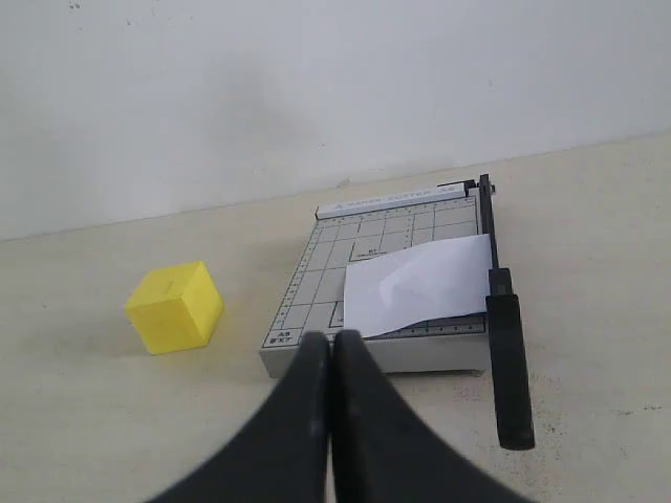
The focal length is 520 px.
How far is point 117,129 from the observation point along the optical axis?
757mm

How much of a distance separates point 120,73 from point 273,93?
0.707ft

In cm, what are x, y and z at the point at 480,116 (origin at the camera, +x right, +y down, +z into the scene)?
(18.1, -13.8, 63.8)

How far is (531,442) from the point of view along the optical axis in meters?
0.257

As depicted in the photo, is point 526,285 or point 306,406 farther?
point 526,285

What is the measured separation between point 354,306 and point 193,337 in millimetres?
173

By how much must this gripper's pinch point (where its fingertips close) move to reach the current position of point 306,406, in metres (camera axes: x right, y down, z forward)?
(-0.004, -0.003, -0.036)

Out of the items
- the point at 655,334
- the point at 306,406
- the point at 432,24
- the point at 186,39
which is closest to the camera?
the point at 306,406

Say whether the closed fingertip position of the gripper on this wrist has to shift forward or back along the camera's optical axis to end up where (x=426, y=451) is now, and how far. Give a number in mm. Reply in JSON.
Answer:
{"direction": "back", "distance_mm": 49}

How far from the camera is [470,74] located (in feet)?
2.010

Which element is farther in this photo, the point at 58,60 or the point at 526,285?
the point at 58,60

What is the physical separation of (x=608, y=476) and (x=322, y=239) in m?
0.325

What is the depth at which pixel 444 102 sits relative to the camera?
0.637 m

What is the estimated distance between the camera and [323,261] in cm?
50.0

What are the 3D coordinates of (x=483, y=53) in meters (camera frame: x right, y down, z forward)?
(0.173, -0.201, 0.597)

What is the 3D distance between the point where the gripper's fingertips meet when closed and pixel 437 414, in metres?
0.266

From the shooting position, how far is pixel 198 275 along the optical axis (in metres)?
0.510

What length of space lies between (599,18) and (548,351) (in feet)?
1.247

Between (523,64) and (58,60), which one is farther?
(58,60)

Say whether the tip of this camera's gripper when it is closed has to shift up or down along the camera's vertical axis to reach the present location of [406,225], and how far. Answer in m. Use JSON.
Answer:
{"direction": "up", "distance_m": 0.035}

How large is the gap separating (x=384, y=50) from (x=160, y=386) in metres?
0.441

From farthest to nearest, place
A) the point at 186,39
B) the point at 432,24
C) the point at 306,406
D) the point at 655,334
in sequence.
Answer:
the point at 186,39 → the point at 432,24 → the point at 655,334 → the point at 306,406

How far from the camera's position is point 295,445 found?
2.84 inches

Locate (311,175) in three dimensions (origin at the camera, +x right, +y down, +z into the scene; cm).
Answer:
(-3.1, -7.6, 73.4)

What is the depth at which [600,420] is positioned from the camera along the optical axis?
32.0 cm

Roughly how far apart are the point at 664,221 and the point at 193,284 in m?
0.436

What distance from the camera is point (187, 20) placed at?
2.120 ft
